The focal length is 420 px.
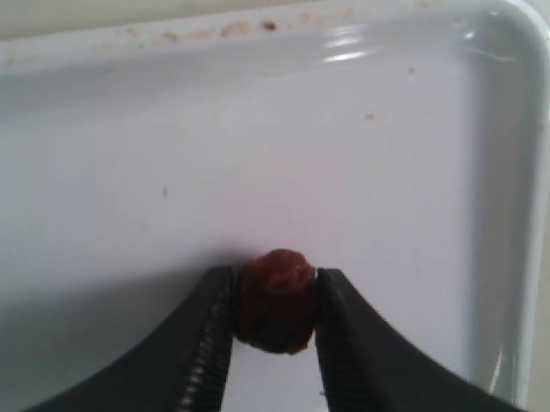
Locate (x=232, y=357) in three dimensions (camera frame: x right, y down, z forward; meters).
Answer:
(-0.013, 0.054, 0.135)

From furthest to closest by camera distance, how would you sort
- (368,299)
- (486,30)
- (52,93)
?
(368,299)
(486,30)
(52,93)

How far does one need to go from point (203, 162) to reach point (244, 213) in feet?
0.06

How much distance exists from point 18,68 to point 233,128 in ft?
0.16

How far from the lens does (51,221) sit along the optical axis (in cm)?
10.7

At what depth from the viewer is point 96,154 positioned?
10.5cm

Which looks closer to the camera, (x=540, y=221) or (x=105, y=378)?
(x=105, y=378)

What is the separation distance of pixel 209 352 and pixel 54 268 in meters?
0.05

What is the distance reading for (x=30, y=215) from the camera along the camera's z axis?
105mm

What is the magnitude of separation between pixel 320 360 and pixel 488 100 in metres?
0.09

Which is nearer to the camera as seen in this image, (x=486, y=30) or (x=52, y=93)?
(x=52, y=93)

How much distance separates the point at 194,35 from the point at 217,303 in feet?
0.20

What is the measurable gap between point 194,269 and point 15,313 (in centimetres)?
4.6

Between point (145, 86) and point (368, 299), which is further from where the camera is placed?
point (368, 299)

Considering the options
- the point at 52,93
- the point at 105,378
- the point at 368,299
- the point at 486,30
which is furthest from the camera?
the point at 368,299

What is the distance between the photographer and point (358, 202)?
0.13 metres

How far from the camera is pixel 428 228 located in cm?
14.1

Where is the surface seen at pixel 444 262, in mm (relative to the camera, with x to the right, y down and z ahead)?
(59, 26, 148)

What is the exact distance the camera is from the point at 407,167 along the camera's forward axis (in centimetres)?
13.1

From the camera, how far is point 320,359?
11.0 centimetres

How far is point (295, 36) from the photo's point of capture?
0.10 m

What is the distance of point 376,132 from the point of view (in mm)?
125

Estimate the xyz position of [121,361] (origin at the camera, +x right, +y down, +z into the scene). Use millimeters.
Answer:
(-26, 30, 72)
